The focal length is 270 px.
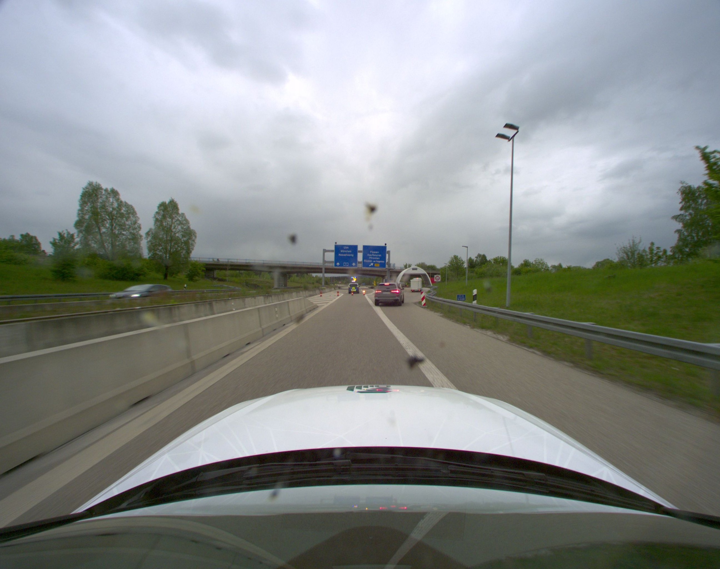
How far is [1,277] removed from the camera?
24959 mm

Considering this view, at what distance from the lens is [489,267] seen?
62126 millimetres

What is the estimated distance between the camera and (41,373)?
2.52 m

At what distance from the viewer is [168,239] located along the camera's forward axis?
151 feet

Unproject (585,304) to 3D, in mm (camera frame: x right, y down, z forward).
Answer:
(10277, 1011, 12534)

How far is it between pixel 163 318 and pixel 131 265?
40093 millimetres

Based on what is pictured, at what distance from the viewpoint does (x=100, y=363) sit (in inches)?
123

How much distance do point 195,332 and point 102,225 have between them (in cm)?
5204

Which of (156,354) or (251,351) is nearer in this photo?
(156,354)

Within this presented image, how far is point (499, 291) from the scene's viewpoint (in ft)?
78.6

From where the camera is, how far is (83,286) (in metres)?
29.1

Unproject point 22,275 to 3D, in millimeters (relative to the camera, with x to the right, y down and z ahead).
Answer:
(-35757, -778, 28126)

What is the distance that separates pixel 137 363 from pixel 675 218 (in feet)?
161

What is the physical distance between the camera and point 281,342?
285 inches

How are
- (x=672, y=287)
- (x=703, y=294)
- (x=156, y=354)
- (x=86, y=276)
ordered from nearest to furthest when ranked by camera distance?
(x=156, y=354) < (x=703, y=294) < (x=672, y=287) < (x=86, y=276)

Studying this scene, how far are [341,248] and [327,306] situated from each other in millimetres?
40903

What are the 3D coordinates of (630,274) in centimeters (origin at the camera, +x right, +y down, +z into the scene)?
(1624, -50, 1646)

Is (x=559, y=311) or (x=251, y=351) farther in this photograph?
(x=559, y=311)

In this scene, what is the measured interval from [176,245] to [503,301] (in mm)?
51846

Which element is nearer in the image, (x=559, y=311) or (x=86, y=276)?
(x=559, y=311)

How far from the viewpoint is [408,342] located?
7.11m

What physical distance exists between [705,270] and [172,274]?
239 feet

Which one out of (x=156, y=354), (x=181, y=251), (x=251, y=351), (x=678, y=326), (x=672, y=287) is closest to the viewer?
(x=156, y=354)
